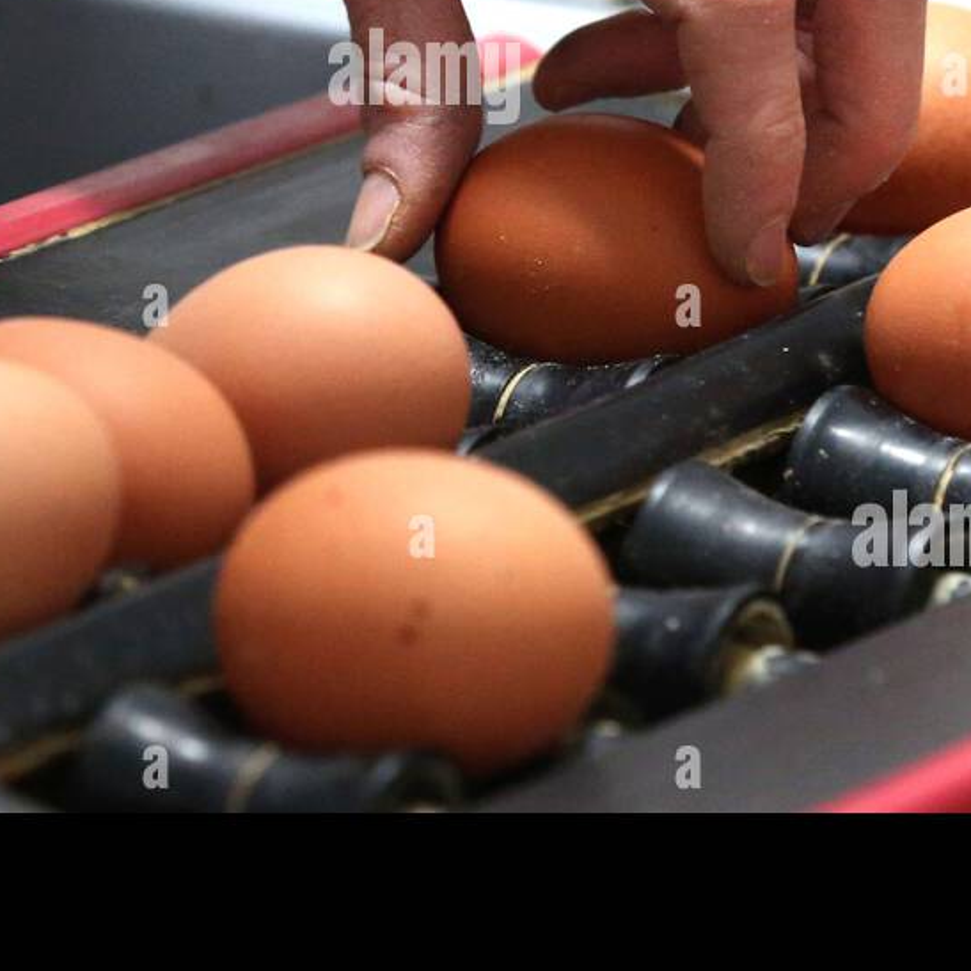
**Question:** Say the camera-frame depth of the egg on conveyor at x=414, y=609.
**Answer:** 61.0 centimeters.

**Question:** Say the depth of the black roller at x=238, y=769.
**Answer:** 60.7 centimeters.

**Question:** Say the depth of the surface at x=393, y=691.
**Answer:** 61.1 centimeters.

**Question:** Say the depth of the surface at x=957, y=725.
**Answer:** 61.7 centimeters.

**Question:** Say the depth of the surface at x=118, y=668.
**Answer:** 63.1 centimeters.

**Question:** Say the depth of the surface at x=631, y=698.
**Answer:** 64.7 centimeters.

